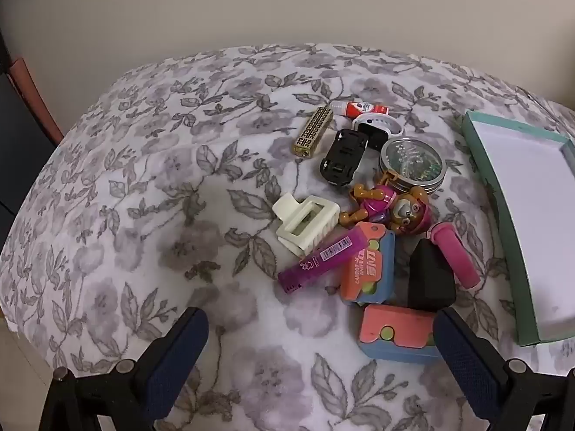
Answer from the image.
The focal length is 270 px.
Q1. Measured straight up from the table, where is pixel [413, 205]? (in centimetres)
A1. roughly 3.0 centimetres

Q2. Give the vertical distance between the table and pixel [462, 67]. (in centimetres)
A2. roughly 0.0 centimetres

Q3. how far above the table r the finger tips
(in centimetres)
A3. roughly 8.3 centimetres

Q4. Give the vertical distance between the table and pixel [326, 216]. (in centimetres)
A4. roughly 2.8 centimetres

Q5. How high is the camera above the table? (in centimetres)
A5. roughly 21.5 centimetres

